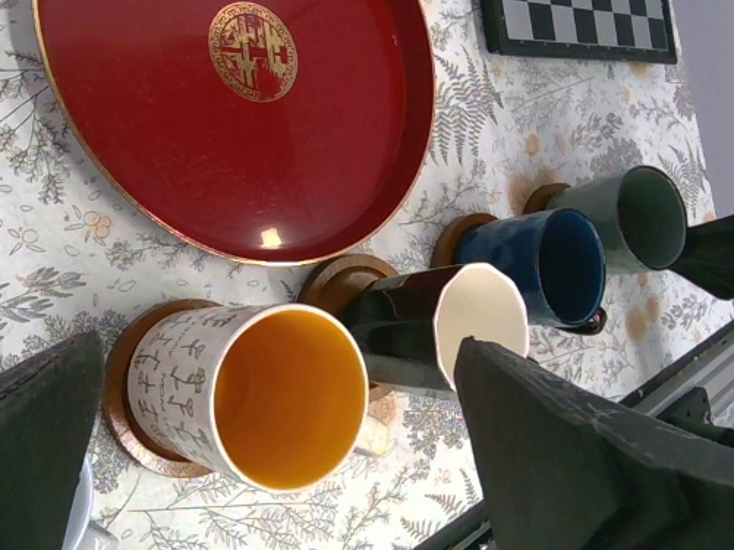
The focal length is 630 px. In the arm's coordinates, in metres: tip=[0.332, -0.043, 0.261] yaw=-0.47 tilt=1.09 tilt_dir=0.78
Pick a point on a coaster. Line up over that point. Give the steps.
Coaster: at (160, 461)
Where the gripper would land: (56, 355)
Offset right in the image ~ 0.061 m
Offset up in the image ~ -0.063 m
Image right, in the arm's axes = (cos(yaw), sin(yaw)) = (cos(-0.47), sin(-0.47)) = (0.892, -0.453)
Image up, in the arm's axes = (-sin(yaw), cos(yaw)) = (0.453, 0.892)
Move = offset right * image right + offset up * image up = 0.061 * (0.892, -0.453) + (-0.063) * (0.453, 0.892) = (0.026, -0.084) m
New position = tip + move = (0.332, -0.043) + (0.026, -0.084) = (0.358, -0.127) m
Distance to move = sqrt(0.026**2 + (-0.084)**2) = 0.088 m
Lined up already (within 0.02 m)? 0.088 >= 0.02, so no
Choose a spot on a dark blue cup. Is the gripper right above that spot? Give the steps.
Dark blue cup: at (544, 247)
Where the gripper would land: (56, 355)
Offset right in the image ~ 0.361 m
Offset up in the image ~ 0.089 m
Image right, in the arm's axes = (cos(yaw), sin(yaw)) = (cos(-0.47), sin(-0.47)) = (0.892, -0.453)
Image up, in the arm's axes = (-sin(yaw), cos(yaw)) = (0.453, 0.892)
Move = offset right * image right + offset up * image up = 0.361 * (0.892, -0.453) + 0.089 * (0.453, 0.892) = (0.362, -0.084) m
New position = tip + move = (0.332, -0.043) + (0.362, -0.084) = (0.694, -0.127) m
Distance to move = sqrt(0.362**2 + (-0.084)**2) = 0.372 m
Lined up (within 0.02 m)? 0.372 >= 0.02, so no
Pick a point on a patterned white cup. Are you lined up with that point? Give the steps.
Patterned white cup: at (246, 376)
Where the gripper would land: (56, 355)
Offset right in the image ~ 0.105 m
Offset up in the image ~ -0.012 m
Image right, in the arm's axes = (cos(yaw), sin(yaw)) = (cos(-0.47), sin(-0.47)) = (0.892, -0.453)
Image up, in the arm's axes = (-sin(yaw), cos(yaw)) = (0.453, 0.892)
Move = offset right * image right + offset up * image up = 0.105 * (0.892, -0.453) + (-0.012) * (0.453, 0.892) = (0.088, -0.058) m
New position = tip + move = (0.332, -0.043) + (0.088, -0.058) = (0.420, -0.101) m
Distance to move = sqrt(0.088**2 + (-0.058)**2) = 0.105 m
Lined up (within 0.02 m)? 0.105 >= 0.02, so no
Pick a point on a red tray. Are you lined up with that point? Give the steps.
Red tray: at (233, 31)
Where the gripper would land: (56, 355)
Offset right in the image ~ 0.101 m
Offset up in the image ~ 0.220 m
Image right, in the arm's axes = (cos(yaw), sin(yaw)) = (cos(-0.47), sin(-0.47)) = (0.892, -0.453)
Image up, in the arm's axes = (-sin(yaw), cos(yaw)) = (0.453, 0.892)
Move = offset right * image right + offset up * image up = 0.101 * (0.892, -0.453) + 0.220 * (0.453, 0.892) = (0.190, 0.150) m
New position = tip + move = (0.332, -0.043) + (0.190, 0.150) = (0.522, 0.107) m
Distance to move = sqrt(0.190**2 + 0.150**2) = 0.242 m
Lined up (within 0.02 m)? 0.242 >= 0.02, so no
